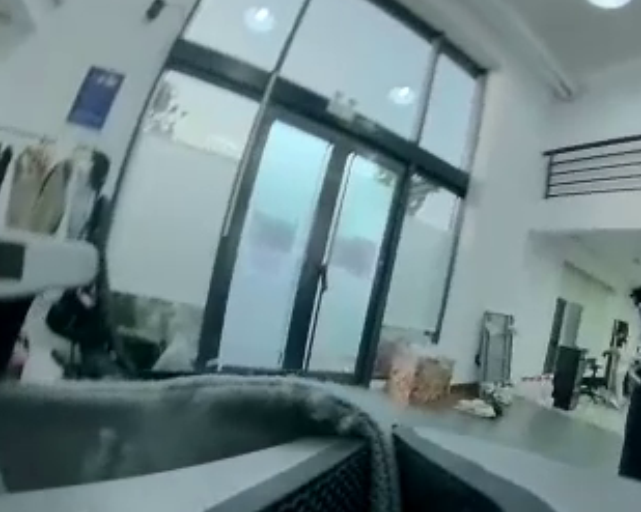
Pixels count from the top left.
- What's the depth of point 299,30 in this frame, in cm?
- approximately 283.0 cm
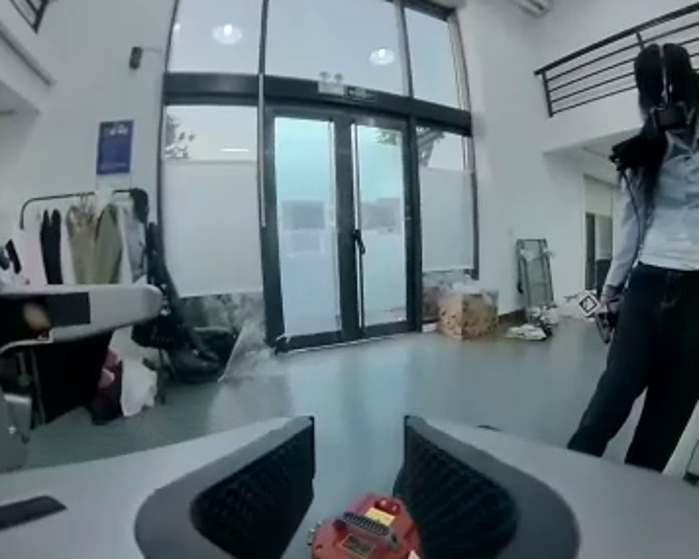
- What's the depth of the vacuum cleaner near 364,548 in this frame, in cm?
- approximately 50.1 cm
